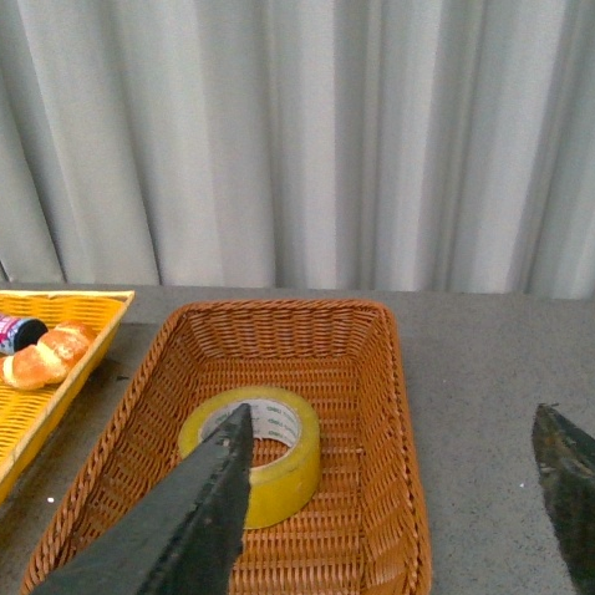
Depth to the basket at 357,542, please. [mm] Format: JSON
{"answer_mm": 367}
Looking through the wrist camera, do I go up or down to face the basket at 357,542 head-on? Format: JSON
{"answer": "down"}
